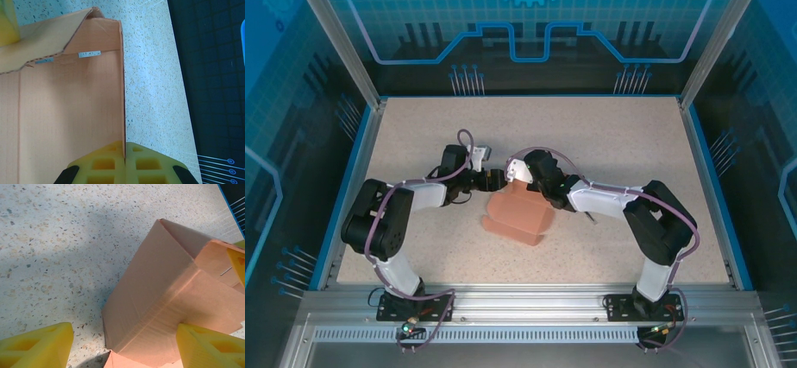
> The gripper must shift which way to line up with the paper box at (153, 299), left or right?
Right.
> Please tell me the depth of the paper box at (153, 299) as seen from the camera.
8.2 cm.
> in my own camera frame should I move up or down so I'm pointing straight at the paper box at (153, 299)
Up.
